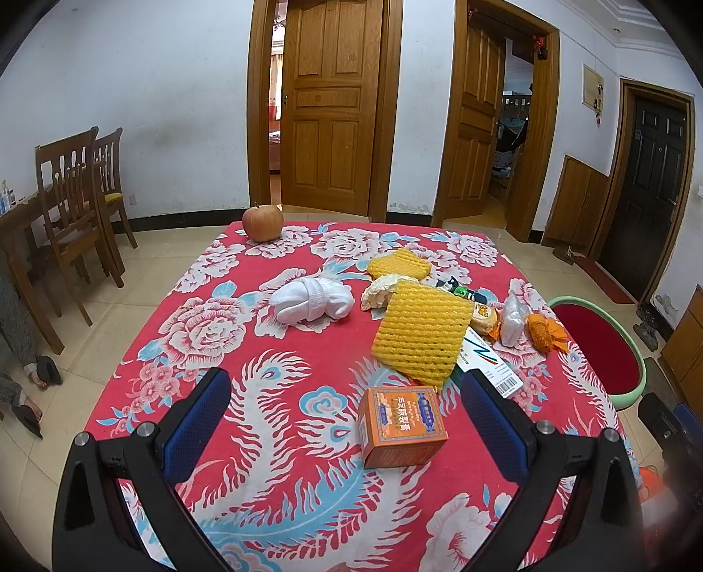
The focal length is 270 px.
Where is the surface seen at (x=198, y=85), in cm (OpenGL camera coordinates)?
(-103.6, 138.0, -126.5)

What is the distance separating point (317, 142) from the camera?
192.8 cm

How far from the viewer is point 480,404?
0.09 meters

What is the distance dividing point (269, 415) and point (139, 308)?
1.33 metres

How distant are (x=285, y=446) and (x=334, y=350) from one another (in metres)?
0.11

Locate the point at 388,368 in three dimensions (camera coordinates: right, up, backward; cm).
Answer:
(3.4, -7.5, -24.3)

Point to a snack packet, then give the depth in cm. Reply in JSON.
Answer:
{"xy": [483, 318], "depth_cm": 27.8}

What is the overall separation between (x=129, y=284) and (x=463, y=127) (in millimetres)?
2634

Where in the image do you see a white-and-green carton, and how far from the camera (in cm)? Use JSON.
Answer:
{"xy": [487, 358], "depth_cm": 23.0}

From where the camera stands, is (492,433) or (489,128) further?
(489,128)

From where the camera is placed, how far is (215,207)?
1.81 metres

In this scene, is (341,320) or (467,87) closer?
(341,320)

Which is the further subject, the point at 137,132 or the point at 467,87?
the point at 467,87

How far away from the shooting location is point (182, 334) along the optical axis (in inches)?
9.92

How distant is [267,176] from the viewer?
189.3 centimetres

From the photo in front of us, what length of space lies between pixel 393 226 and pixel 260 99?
1.58 metres

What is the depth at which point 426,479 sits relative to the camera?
153 millimetres

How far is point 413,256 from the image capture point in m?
0.39

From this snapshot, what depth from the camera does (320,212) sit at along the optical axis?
85.64 inches

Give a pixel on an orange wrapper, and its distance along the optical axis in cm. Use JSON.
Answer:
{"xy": [545, 337], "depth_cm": 25.2}

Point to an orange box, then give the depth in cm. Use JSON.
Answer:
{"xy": [401, 426], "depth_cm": 14.7}

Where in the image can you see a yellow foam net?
(420, 337)

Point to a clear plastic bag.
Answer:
[513,320]
